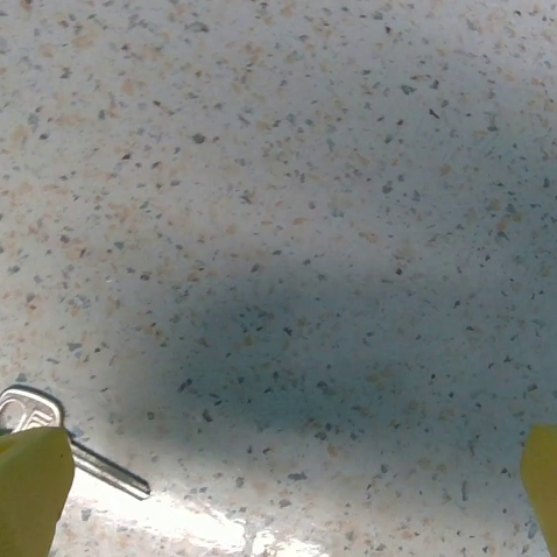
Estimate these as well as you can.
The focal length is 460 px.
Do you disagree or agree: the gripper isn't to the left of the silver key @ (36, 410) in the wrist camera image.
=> Agree
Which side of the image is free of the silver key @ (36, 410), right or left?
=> Right
